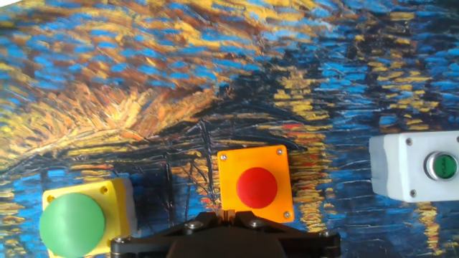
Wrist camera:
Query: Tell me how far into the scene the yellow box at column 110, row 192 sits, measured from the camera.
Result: The yellow box at column 110, row 192 sits about 32.5 centimeters away.
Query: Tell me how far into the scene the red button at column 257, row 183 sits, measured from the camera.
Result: The red button at column 257, row 183 sits about 30.7 centimeters away.
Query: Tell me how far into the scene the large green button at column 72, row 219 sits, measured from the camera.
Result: The large green button at column 72, row 219 sits about 29.8 centimeters away.
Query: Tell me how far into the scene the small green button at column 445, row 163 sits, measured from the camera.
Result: The small green button at column 445, row 163 sits about 31.6 centimeters away.
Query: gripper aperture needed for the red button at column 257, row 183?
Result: Something like 3.8 centimeters.
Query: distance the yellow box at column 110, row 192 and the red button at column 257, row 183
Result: Close to 14.7 centimeters.
